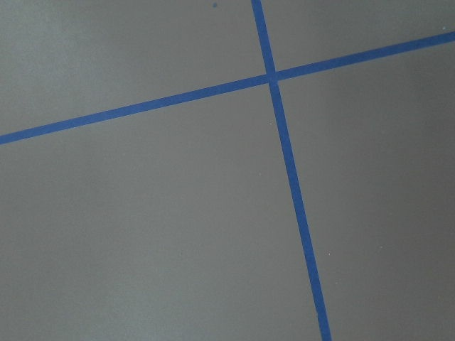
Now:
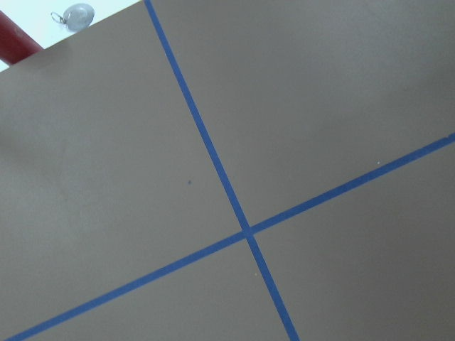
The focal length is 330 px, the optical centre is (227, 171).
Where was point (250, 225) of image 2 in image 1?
[277, 70]
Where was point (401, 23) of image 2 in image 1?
out of view
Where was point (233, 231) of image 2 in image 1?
[256, 72]
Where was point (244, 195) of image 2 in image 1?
[277, 34]
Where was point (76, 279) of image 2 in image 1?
[67, 91]
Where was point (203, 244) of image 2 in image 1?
[219, 80]
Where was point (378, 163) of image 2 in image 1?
[444, 28]
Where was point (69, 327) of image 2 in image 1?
[55, 140]
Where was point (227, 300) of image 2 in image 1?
[232, 145]
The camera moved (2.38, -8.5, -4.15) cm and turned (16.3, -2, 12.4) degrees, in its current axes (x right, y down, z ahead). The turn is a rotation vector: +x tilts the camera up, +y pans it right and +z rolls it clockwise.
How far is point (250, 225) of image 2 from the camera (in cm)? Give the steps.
In image 1: (277, 70)
Lens distortion: small
Without the rotation = (277, 70) rotated by (-16.3, 2, -12.4) degrees = (274, 157)
Parallax in y = 157 - 225 = -68 px
Pixels from centre = 157 - 171 = -14 px
Depth = (focal length * move down - pixels from centre * move ahead) / parallax = (330 * (-8.5) - (-14) * (-4.15)) / (-68) = (-2805 - 58.1) / (-68) = -2863.1 / (-68) = 42.1 cm
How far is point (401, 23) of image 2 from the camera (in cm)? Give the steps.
In image 1: out of view, so can't triangulate
Depth ~ 45.3 cm
